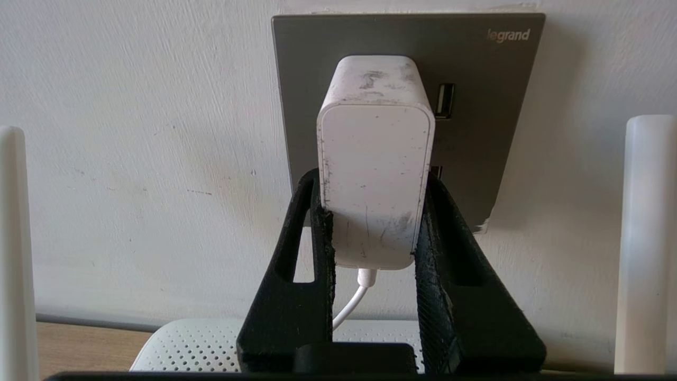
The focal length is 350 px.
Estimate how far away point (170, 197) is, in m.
0.186
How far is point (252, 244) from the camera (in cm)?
19.6
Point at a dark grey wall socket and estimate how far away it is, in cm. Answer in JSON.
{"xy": [492, 106], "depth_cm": 12.9}
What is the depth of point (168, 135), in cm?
16.6
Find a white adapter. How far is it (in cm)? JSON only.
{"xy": [375, 153], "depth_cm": 9.7}
